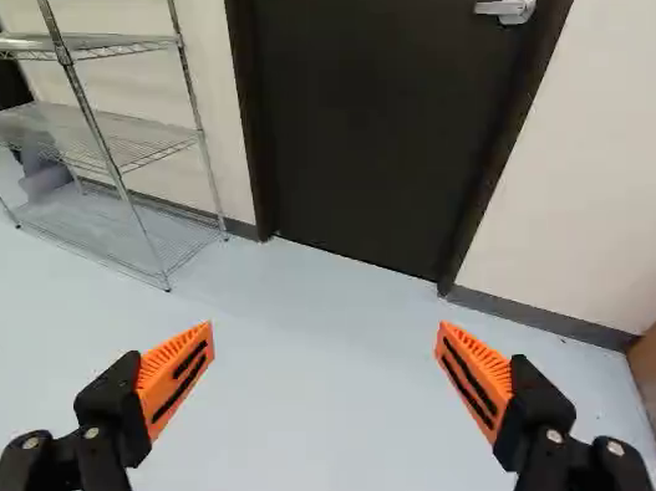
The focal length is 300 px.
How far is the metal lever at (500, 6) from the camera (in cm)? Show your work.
True size ≈ 15.0 cm
Opposite edges: (474, 6), (535, 6)
Apparent size = 535 - 474 = 61 px
Distance from the camera = focal length · true size / apparent size = 300 · 15.0 / 61 = 73.8 cm
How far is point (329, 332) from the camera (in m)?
1.16
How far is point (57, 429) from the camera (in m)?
0.88
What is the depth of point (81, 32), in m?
1.19
